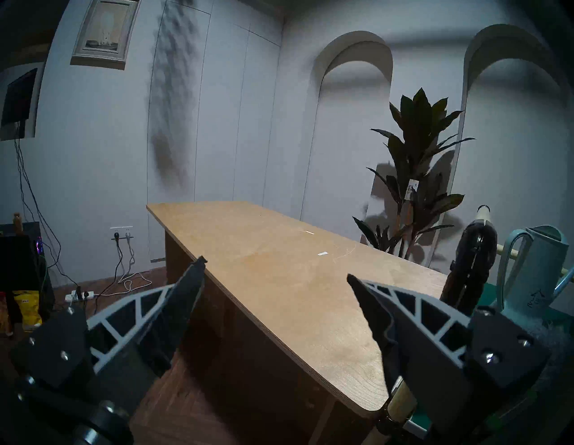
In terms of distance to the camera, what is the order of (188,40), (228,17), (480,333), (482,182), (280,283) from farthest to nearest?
(228,17) > (188,40) > (482,182) > (280,283) > (480,333)

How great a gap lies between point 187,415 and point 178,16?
8.349 ft

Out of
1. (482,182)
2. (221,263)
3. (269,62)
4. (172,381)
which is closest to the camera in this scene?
(221,263)

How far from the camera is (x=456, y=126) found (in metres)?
1.16

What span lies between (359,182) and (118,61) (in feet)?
6.86

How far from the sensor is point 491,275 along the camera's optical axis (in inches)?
47.53

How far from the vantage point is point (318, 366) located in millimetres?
296

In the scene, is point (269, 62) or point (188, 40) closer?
point (188, 40)

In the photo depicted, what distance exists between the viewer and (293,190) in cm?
224.1

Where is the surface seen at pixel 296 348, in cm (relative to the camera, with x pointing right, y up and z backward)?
(2.2, -19.9, -32.5)

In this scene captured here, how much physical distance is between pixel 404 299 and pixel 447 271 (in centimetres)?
179.5

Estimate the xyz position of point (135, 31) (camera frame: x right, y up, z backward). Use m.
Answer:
(-1.069, 1.380, -1.221)

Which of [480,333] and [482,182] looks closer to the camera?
[480,333]

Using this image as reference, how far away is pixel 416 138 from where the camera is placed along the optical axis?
1118mm

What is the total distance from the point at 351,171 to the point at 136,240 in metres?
1.94

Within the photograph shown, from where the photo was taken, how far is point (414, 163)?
48.92 inches

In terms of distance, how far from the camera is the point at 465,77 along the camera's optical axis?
44.22 inches

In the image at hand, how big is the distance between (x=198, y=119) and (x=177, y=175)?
511 mm

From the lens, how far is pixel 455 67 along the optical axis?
109.5 centimetres

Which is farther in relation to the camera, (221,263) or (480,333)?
(221,263)

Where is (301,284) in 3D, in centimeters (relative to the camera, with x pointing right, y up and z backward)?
(4.4, -15.2, -51.2)

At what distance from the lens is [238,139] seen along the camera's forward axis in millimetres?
2114

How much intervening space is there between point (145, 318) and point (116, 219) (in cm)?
195.7
